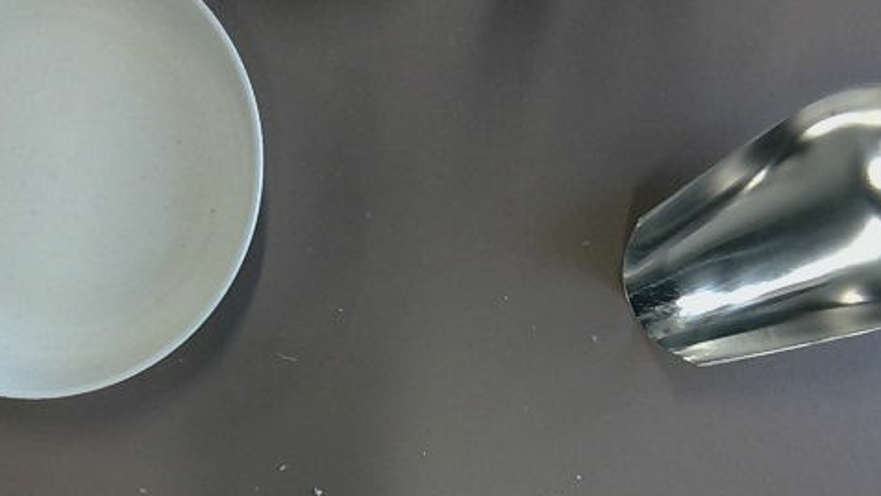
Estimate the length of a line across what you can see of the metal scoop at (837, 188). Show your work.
Real span: about 9.7 cm
Edge pixels: (816, 103), (872, 327)
Span in the image = sqrt((872 - 816)^2 + (327 - 103)^2) = 231 px
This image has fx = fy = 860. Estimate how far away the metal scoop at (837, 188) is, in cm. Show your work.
Depth = focal length * real span / span in the image = 860 * 9.7 / 231 = 36.1 cm
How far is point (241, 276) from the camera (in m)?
0.387
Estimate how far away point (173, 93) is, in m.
0.383
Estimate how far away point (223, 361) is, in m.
0.388
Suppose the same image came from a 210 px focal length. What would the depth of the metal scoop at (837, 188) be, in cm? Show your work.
Depth = focal length * real span / span in the image = 210 * 9.7 / 231 = 8.8 cm
